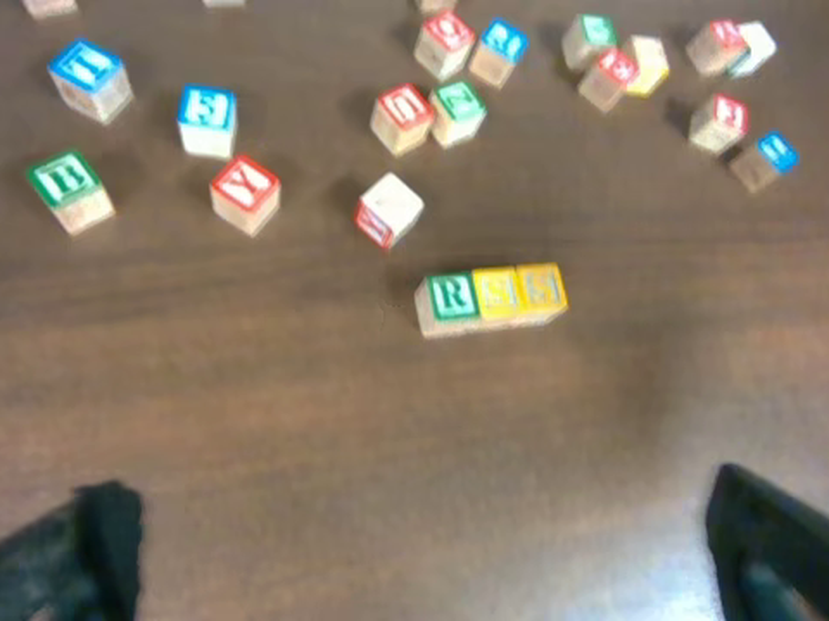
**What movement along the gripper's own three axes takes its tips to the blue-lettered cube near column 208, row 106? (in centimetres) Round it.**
13 cm left / 3 cm up / 30 cm forward

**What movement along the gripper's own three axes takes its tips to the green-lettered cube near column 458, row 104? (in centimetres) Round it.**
4 cm right / 3 cm up / 35 cm forward

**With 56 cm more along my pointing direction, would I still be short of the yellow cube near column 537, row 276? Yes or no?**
no

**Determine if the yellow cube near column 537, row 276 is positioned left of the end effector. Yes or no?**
no

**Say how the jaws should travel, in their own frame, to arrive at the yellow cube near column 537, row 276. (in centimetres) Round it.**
9 cm right / 7 cm down / 27 cm forward

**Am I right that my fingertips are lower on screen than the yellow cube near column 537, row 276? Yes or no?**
yes

